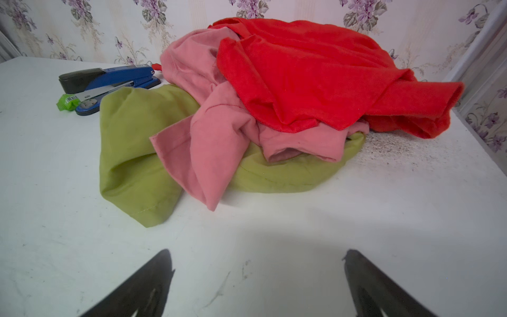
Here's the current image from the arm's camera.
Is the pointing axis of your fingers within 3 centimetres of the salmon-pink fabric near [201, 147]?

Nope

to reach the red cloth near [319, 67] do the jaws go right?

Yep

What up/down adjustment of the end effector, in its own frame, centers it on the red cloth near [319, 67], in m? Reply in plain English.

For the arm to point straight at the red cloth near [319, 67], its up/down shift in the end effector's frame is 0.081 metres up.

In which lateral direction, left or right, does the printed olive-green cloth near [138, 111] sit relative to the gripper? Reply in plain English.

Aligning the TCP with the printed olive-green cloth near [138, 111] requires a shift to the left.

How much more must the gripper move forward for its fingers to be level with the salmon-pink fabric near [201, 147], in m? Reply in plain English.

Along the tool axis, the salmon-pink fabric near [201, 147] sits beyond the tool tip by 0.095 metres.

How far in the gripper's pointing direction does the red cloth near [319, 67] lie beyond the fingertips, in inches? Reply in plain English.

Measured along the approach axis, the fingertips are short of the red cloth near [319, 67] by 7.1 inches.

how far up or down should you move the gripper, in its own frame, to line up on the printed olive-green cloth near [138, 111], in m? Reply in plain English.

The gripper's vertical error to the printed olive-green cloth near [138, 111], expressed in its own frame, is 0.047 metres up.

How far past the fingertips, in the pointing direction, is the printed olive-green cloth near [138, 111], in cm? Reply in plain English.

In the gripper's forward direction, the gap from the tips to the printed olive-green cloth near [138, 111] measures 11.3 centimetres.

